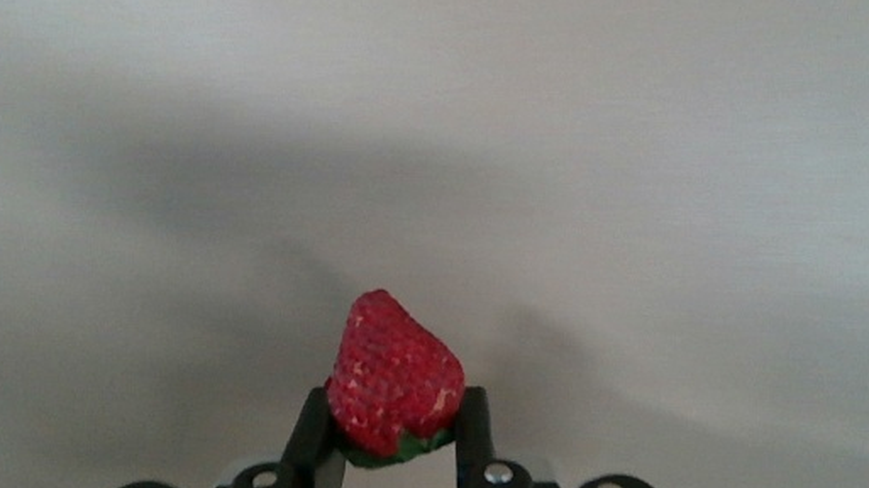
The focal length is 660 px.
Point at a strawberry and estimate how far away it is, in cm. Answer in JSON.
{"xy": [393, 387], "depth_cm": 13.5}
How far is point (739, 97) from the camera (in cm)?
20.0
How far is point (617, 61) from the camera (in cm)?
20.6
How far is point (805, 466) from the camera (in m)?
0.198
